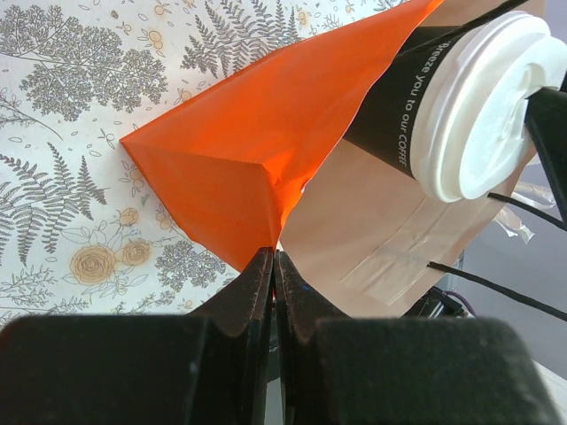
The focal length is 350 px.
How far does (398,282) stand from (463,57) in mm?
183

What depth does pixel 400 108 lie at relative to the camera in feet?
0.61

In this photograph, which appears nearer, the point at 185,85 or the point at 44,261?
the point at 44,261

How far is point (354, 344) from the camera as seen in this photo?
0.03 m

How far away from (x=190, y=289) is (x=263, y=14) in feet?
1.06

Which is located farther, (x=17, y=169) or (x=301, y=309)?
(x=17, y=169)

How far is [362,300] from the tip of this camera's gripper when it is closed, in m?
0.15

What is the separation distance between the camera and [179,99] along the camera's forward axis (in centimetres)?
35.3

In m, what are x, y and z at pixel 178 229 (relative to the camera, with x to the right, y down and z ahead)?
(-0.107, 0.015, 0.381)

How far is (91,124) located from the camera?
12.36 inches

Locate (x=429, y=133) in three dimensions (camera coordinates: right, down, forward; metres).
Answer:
(0.076, -0.041, 0.171)

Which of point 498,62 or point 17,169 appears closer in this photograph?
point 498,62

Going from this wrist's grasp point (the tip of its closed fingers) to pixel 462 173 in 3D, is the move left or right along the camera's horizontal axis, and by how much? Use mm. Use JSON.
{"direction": "right", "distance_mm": 97}

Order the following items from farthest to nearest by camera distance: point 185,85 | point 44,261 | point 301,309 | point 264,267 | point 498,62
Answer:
point 185,85 > point 44,261 > point 498,62 > point 264,267 > point 301,309

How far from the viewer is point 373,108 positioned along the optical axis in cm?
20.4

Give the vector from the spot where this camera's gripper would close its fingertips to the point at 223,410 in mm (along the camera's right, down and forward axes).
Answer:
(-5, 7, -106)

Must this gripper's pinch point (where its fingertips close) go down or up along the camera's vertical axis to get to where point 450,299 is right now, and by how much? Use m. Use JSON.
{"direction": "down", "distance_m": 0.100}

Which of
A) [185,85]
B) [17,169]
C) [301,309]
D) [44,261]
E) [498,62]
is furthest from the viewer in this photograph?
[185,85]

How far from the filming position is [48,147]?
0.980ft

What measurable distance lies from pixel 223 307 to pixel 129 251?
1.009 feet

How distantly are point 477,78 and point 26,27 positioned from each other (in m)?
0.33

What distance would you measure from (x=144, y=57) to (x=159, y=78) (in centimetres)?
2.2

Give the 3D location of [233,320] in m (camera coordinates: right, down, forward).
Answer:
(-0.009, 0.022, 0.073)

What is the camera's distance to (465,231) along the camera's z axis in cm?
27.0

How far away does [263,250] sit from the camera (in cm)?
14.1

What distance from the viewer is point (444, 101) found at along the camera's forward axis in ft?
0.53

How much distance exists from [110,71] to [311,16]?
24.7cm
